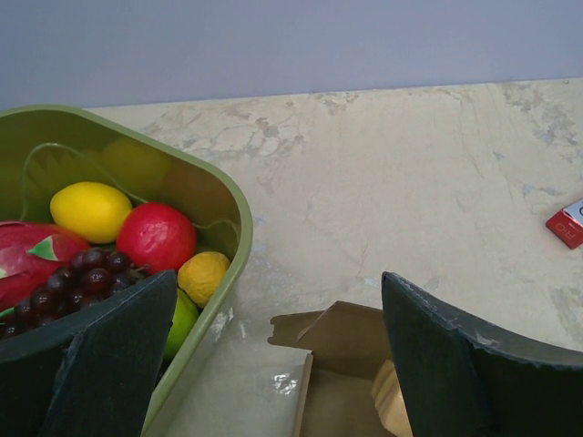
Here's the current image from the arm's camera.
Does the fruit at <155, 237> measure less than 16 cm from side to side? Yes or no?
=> yes
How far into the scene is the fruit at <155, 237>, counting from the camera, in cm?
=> 33.9 cm
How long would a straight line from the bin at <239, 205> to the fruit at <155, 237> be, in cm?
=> 11.1 cm
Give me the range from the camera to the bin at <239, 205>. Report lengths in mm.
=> 281 mm
